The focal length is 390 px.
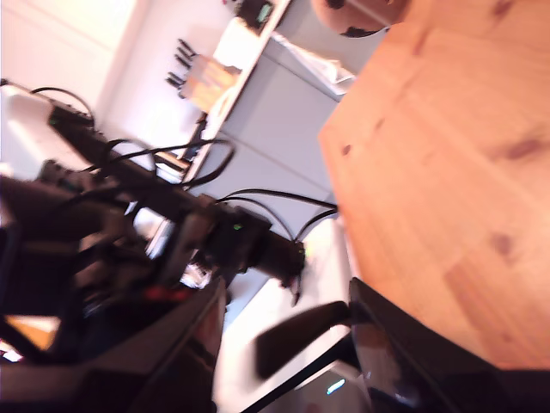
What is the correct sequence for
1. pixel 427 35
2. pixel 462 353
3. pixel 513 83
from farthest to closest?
pixel 427 35
pixel 513 83
pixel 462 353

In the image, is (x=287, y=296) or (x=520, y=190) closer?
(x=520, y=190)

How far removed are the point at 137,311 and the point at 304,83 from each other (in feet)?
9.002

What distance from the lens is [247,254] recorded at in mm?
507

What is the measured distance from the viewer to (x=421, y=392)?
8.0cm

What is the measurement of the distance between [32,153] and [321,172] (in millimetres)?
2720

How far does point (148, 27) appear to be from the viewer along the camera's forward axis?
3.128 meters

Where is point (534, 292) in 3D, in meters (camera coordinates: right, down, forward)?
(0.164, 0.054, 0.252)

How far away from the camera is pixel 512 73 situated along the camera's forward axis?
38.2 centimetres

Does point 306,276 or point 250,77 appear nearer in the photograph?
point 306,276

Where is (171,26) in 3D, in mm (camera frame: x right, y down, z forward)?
(-878, -1462, 3138)

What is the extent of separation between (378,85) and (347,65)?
2.071 meters

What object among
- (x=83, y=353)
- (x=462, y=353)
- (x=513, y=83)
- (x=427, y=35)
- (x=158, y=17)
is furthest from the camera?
(x=158, y=17)

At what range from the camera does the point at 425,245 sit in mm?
371

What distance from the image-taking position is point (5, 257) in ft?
0.647

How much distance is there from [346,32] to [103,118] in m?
2.843

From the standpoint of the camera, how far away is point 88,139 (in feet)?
1.568

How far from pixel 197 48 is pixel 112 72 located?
2.433 ft

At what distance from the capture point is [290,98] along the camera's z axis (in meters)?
2.796

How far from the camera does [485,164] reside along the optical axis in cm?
35.3

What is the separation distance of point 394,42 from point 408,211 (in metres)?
0.457

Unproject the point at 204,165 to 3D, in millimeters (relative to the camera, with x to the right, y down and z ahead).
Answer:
(-630, -357, 3229)
